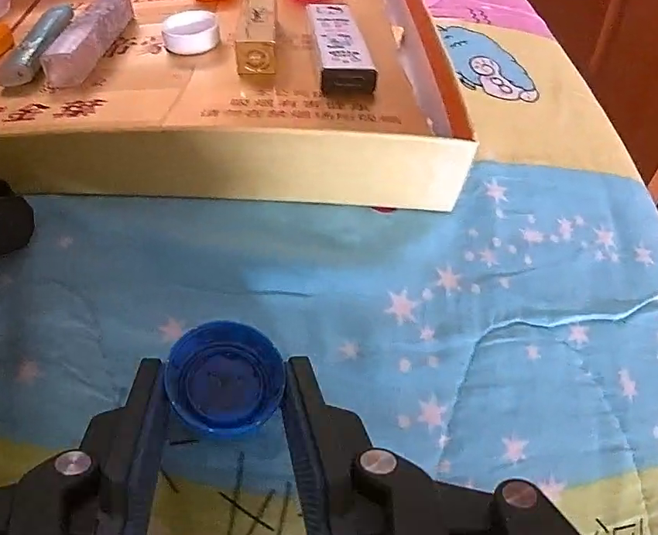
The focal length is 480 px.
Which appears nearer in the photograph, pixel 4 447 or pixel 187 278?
pixel 4 447

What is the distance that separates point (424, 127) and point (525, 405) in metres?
0.107

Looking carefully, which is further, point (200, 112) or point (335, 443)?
point (200, 112)

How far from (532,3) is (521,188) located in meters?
0.821

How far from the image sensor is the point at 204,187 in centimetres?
16.0

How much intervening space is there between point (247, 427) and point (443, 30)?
0.804 feet

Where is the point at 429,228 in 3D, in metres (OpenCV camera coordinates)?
(0.036, -0.013, 0.166)

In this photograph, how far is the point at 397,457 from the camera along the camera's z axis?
8.1 centimetres

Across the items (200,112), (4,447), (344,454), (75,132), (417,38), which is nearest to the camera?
(344,454)

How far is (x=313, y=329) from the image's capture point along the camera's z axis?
14.0 centimetres

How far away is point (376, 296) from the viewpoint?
0.149m

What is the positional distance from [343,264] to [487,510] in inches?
3.76

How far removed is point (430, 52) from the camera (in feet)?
0.625

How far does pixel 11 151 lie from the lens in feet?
0.460

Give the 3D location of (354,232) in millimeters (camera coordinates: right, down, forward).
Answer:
(9, -12, 162)

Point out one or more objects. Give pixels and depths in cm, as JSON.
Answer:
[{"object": "blue bottle cap", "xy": [224, 382], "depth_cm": 11.7}]

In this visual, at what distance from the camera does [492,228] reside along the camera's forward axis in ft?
0.556

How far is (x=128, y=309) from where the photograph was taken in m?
0.138
